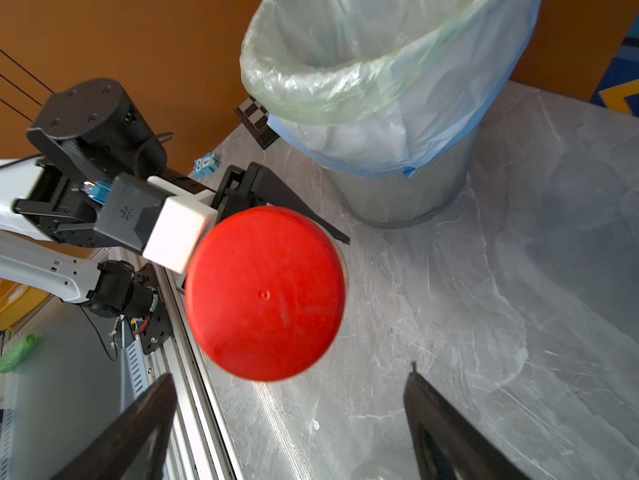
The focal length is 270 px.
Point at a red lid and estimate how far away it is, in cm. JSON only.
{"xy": [264, 281], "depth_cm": 10.3}
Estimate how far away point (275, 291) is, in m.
0.103
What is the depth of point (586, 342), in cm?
29.0
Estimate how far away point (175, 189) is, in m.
0.153
